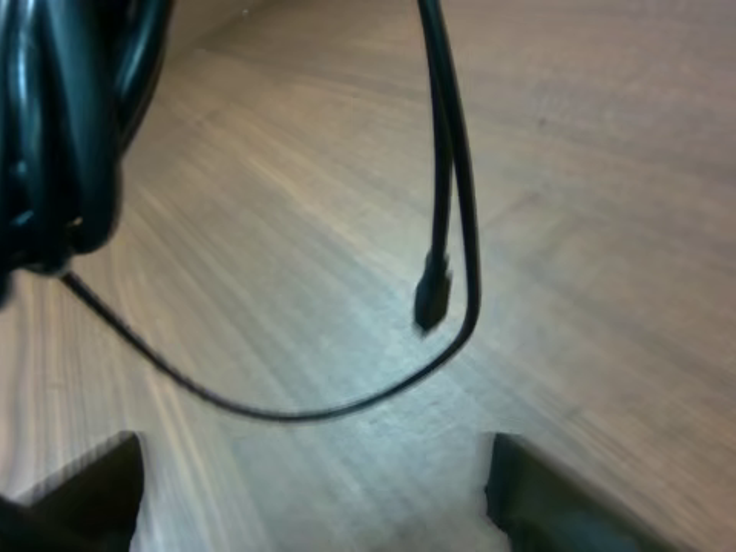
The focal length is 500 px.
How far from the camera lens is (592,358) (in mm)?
222

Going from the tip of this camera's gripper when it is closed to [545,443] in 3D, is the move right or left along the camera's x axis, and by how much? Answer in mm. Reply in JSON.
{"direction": "right", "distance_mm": 79}

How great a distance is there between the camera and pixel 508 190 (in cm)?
30.6

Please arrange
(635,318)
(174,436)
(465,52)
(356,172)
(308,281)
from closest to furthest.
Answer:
(635,318), (174,436), (308,281), (356,172), (465,52)

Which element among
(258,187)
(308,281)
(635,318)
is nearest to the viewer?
(635,318)

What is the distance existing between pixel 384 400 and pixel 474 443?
0.046 meters

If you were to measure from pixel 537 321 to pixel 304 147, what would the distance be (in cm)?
25.5

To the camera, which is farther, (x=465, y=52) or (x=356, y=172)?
(x=465, y=52)

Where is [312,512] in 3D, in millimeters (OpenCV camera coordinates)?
(-24, 103, 213)

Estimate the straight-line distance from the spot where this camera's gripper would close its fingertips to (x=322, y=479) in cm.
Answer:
14.0

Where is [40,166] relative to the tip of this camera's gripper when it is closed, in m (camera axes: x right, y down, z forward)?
(-0.030, -0.048, -0.038)

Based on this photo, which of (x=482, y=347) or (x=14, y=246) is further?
(x=482, y=347)

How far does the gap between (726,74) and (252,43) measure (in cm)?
51.9

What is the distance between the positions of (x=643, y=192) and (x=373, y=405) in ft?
0.590

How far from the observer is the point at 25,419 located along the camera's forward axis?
0.308 metres

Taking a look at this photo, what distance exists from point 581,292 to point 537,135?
5.12 inches

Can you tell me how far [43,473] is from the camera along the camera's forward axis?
273 millimetres

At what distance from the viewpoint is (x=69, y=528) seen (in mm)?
63

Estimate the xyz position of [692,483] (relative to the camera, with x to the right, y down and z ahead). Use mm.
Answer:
(112, 72, 182)

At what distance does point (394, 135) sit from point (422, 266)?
0.462 feet

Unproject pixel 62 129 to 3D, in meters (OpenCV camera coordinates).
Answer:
(-0.037, -0.018, 0.057)

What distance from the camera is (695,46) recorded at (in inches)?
13.33

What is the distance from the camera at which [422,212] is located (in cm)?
31.8

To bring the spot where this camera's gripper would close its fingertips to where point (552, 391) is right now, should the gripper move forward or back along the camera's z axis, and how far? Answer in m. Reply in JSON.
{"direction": "forward", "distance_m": 0.123}

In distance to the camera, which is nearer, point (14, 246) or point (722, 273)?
point (14, 246)

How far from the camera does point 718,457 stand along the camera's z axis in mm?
185

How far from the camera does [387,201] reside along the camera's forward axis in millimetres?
335
